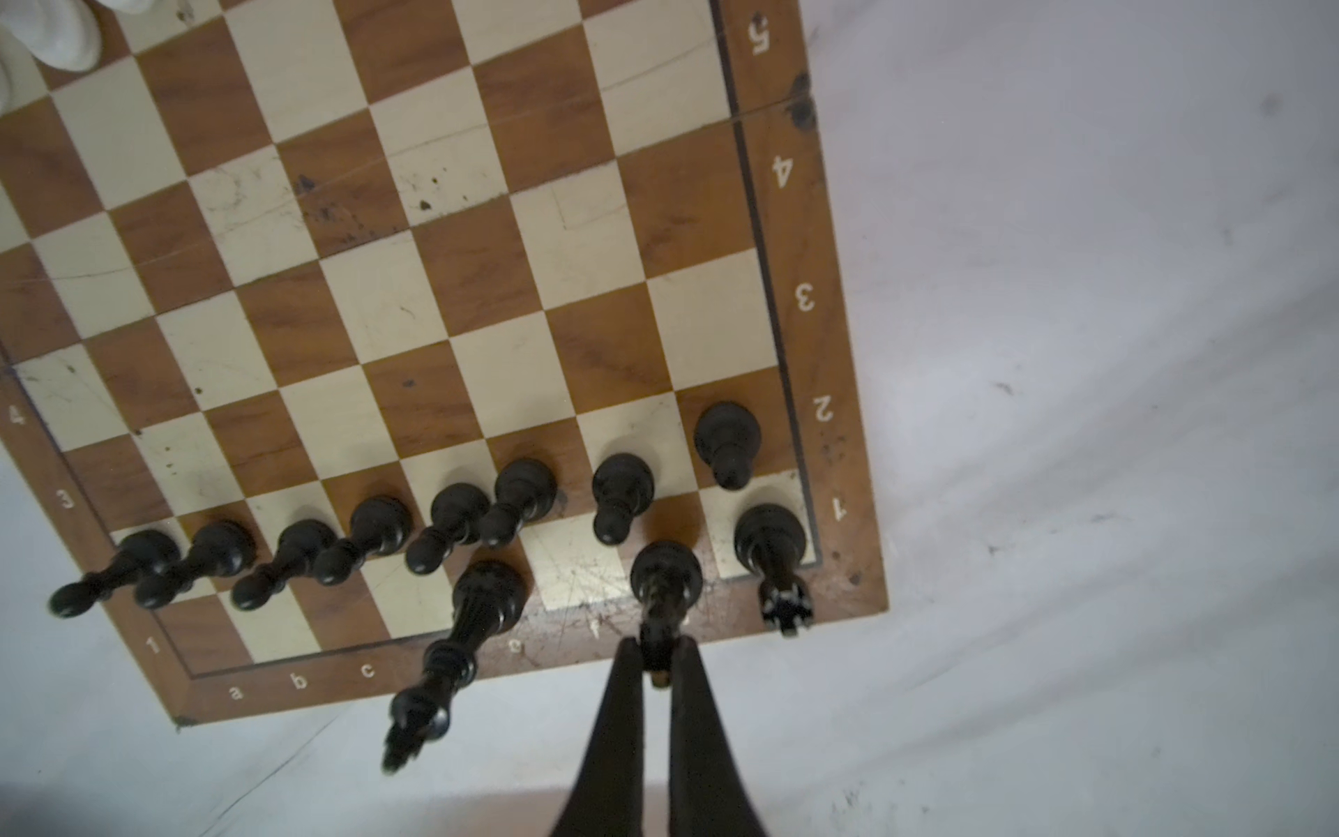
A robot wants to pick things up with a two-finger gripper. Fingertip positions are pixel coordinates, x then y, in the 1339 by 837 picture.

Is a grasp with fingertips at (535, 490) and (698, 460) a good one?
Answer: No

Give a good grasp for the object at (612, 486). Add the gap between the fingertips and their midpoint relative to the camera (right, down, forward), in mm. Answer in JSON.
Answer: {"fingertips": [[613, 563], [639, 410]], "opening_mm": 40, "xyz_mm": [-7, 22, 116]}

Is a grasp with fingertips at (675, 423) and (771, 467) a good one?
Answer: Yes

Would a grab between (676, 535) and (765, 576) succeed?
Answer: No

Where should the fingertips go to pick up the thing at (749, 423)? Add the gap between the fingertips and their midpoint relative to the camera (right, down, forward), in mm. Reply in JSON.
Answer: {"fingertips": [[697, 375], [755, 498]], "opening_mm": 32, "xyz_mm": [17, 9, 110]}

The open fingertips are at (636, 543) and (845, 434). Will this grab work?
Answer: No

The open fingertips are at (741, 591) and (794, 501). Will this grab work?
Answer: Yes

